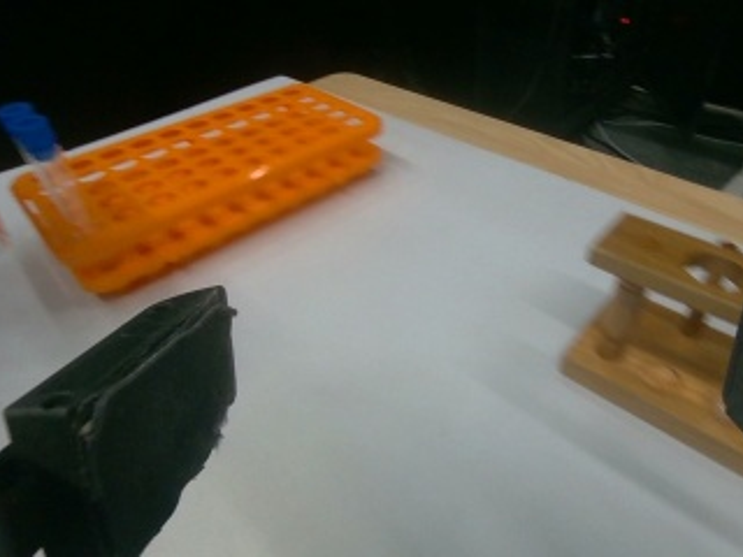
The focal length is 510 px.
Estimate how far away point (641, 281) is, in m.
0.203
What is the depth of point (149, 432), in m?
0.063
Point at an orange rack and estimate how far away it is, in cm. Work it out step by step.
Location: (182, 186)
Edges: (45, 242), (379, 126)
Span in the image = √((379 - 45)² + (242 - 126)²) = 354 px
True span ≈ 23.5 cm
Depth = focal length × true span / span in the image = 510 × 23.5 / 354 = 33.9 cm
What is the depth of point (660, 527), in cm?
20.7
